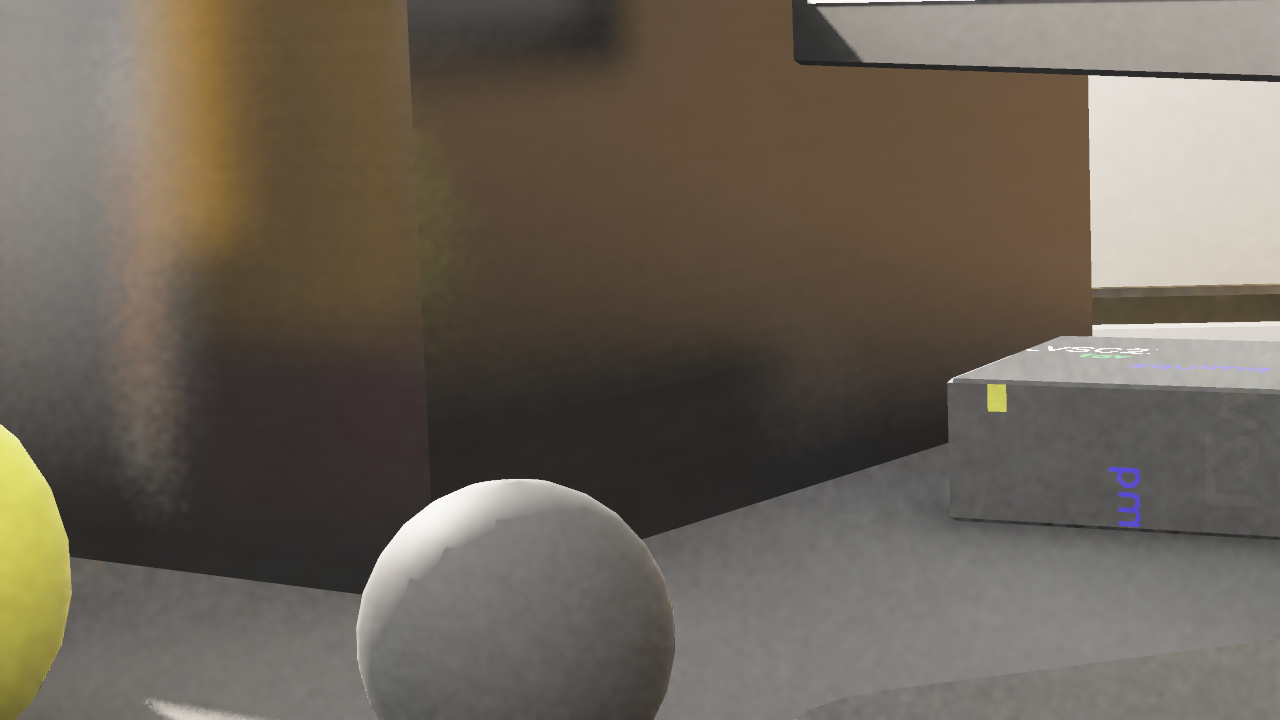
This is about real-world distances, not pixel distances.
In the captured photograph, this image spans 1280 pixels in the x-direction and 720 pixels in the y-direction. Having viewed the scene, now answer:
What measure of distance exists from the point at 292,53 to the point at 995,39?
12.7 centimetres

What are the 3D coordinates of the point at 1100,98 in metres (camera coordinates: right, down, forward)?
(0.256, -0.146, 1.529)

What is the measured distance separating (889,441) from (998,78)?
0.313 ft

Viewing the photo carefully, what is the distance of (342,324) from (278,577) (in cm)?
5.2

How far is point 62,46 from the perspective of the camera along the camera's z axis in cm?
52.7

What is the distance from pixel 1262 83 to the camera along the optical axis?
4.970 feet

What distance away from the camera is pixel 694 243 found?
1.806 feet

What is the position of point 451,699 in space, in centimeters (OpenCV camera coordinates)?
(-2.4, 4.3, 35.0)

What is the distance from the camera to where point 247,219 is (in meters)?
0.505

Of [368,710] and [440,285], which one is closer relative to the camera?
[368,710]

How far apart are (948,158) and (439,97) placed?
0.598ft

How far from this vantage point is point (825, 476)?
59.5cm

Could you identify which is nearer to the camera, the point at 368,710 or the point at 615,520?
the point at 615,520

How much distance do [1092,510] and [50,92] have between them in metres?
0.217

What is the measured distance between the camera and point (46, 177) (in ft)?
1.754

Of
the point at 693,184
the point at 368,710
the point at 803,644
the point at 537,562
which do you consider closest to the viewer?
the point at 537,562

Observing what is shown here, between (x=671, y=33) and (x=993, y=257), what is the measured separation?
0.465 ft

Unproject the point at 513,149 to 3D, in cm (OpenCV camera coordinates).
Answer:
(-2.3, -3.8, 50.2)

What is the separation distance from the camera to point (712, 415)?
0.559 m

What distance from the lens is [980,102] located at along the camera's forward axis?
0.643m

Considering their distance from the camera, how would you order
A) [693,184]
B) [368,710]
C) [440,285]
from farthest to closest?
1. [693,184]
2. [440,285]
3. [368,710]

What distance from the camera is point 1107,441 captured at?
0.529 m

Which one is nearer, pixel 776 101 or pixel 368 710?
pixel 368 710
